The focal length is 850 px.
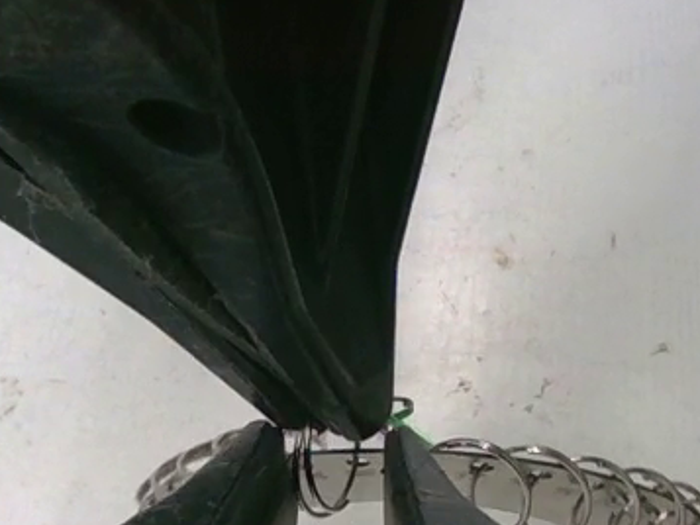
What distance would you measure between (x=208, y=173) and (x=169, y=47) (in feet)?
0.061

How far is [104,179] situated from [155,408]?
10.33 inches

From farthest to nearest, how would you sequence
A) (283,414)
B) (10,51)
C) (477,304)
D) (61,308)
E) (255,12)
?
1. (61,308)
2. (477,304)
3. (283,414)
4. (255,12)
5. (10,51)

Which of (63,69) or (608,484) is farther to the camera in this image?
(608,484)

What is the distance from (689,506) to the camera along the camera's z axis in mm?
265

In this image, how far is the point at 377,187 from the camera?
0.124 meters

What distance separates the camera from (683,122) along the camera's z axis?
13.92 inches

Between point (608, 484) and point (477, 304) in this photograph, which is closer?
point (608, 484)

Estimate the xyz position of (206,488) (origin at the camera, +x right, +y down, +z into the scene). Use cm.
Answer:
(-1.8, 2.9, 10.6)

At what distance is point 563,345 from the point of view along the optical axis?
0.309 meters

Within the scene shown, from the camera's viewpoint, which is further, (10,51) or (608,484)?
(608,484)

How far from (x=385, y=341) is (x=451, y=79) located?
0.944ft

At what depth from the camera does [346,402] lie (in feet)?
0.414

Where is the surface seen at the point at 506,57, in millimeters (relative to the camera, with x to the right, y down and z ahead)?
(72, -93, 398)

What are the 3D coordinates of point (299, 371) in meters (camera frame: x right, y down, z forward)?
(-0.007, 0.015, 0.119)

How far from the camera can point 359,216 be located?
0.120m

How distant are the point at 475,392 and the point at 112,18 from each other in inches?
10.26

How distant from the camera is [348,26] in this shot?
10.7 cm

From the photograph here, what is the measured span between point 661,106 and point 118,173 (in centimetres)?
31.9

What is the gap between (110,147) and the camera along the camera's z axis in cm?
8.3

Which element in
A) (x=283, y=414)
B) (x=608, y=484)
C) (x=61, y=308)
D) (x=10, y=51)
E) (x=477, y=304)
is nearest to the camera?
(x=10, y=51)

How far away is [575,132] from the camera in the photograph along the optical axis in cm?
36.4

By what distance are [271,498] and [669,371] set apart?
0.698 feet
